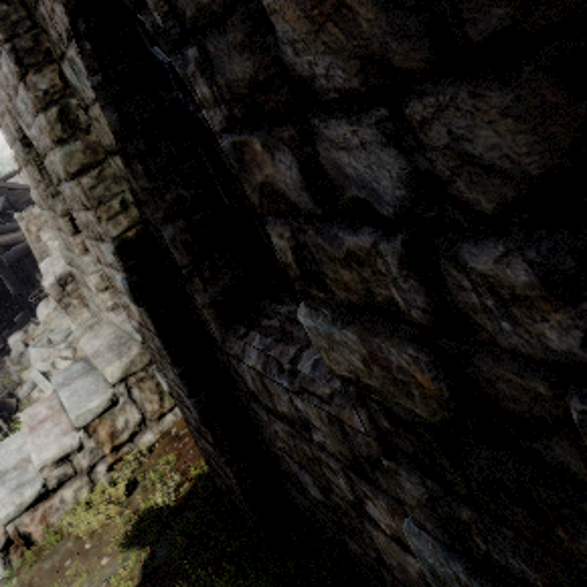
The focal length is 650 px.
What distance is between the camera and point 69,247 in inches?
477

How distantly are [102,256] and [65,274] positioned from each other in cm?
834

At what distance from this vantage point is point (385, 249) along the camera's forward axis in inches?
69.5

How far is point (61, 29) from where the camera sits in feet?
15.0

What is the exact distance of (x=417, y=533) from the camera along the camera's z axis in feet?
9.02

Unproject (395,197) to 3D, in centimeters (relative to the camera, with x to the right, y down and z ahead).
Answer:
(24, -24, 159)

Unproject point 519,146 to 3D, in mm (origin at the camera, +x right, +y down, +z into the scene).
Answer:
(389, -267, 1198)

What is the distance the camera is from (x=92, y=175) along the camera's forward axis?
18.2ft

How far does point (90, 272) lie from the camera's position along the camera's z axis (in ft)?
37.3

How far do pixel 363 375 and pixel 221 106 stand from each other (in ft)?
3.30

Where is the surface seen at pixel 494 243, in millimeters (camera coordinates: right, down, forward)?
(398, -113, 1409)

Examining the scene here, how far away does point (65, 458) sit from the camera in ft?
31.1

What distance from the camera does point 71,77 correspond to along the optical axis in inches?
202

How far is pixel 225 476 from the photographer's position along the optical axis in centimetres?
690
